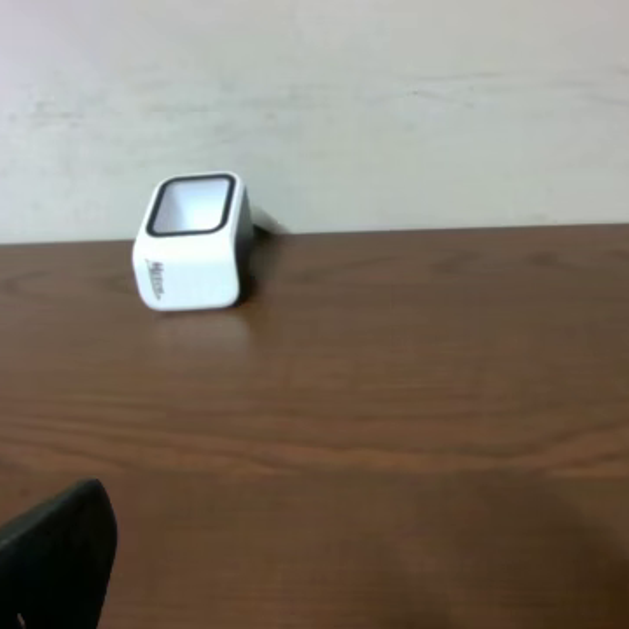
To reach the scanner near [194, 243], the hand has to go left.
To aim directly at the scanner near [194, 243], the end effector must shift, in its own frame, down.
